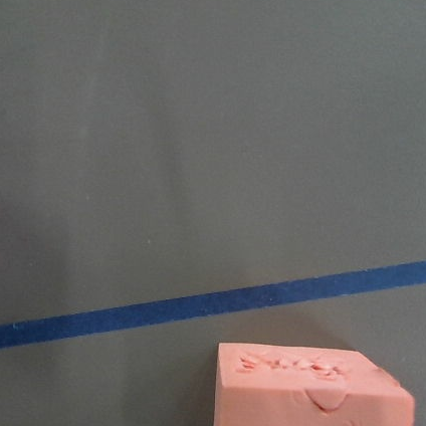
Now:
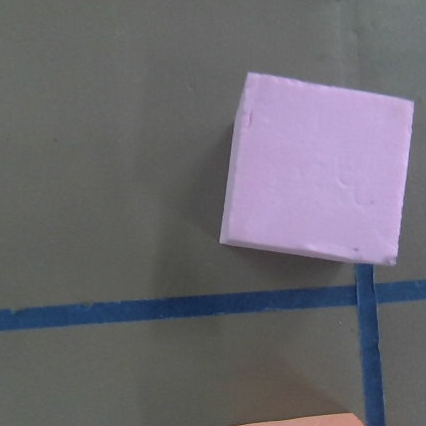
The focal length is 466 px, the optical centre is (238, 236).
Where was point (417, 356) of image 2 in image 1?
[20, 410]
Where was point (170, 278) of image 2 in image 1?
out of view
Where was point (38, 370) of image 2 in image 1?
out of view
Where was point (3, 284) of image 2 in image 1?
out of view
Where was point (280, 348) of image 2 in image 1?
out of view
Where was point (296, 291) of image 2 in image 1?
out of view
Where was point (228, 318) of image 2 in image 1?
out of view
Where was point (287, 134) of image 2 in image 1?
out of view
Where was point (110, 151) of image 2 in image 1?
out of view
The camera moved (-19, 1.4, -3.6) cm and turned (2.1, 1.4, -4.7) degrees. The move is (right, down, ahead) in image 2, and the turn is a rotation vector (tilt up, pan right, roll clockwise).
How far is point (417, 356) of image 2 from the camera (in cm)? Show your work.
Same point in image 1: (20, 410)
Lens distortion: small
Corrected for the turn = (20, 410) rotated by (-2.1, -1.4, 4.7) degrees = (-12, 412)
Shift in x = -12 - 417 = -429 px
Pixels from centre = -12 - 238 = -250 px
Depth = (focal length × move right - pixels from centre × move ahead) / shift = (466 × (-19) - (-250) × (-3.6)) / (-429) = (-8854 - 900) / (-429) = -9754 / (-429) = 22.7 cm
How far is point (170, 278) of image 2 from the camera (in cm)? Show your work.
Same point in image 1: out of view, so can't triangulate
Estimated depth ≈ 21.8 cm
